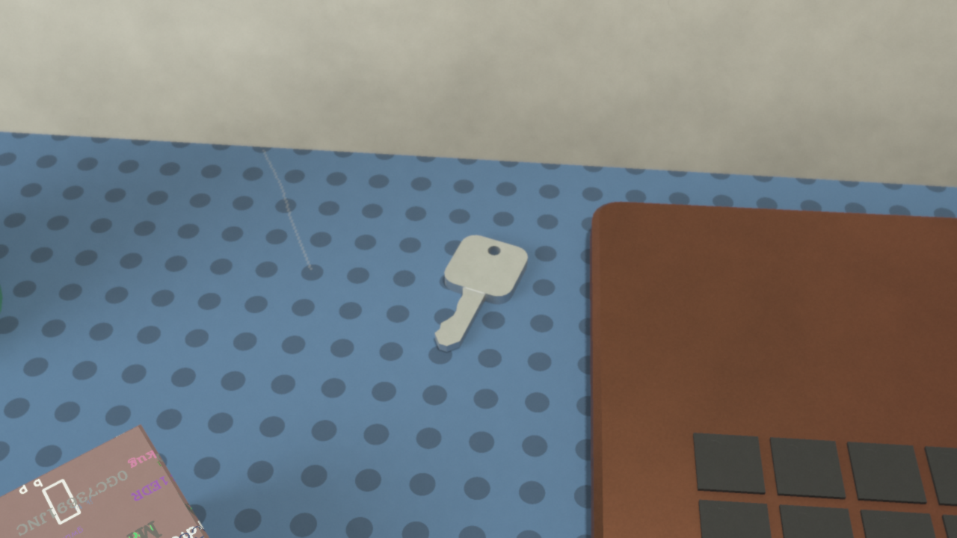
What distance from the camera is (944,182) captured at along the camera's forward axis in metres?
0.529

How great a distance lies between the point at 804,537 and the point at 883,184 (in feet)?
0.482

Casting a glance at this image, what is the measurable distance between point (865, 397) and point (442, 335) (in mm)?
114

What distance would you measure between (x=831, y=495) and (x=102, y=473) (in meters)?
0.167

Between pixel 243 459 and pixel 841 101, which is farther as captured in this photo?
pixel 841 101

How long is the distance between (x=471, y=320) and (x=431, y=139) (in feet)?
0.816

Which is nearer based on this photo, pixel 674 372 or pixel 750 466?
pixel 750 466

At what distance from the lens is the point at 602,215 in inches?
12.53

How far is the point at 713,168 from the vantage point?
0.535 meters

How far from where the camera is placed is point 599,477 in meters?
0.258

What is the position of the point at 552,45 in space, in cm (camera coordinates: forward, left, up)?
(48.9, -3.4, 10.3)

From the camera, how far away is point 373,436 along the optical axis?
28.0 centimetres

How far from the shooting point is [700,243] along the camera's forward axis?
1.018 feet

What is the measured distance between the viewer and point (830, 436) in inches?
10.43

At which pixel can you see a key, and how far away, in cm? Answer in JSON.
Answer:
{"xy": [479, 283], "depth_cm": 31.1}

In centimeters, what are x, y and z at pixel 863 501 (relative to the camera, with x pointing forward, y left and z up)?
(25.2, -9.2, -5.5)

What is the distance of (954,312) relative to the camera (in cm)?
29.3

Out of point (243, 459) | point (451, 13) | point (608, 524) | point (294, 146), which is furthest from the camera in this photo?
point (294, 146)
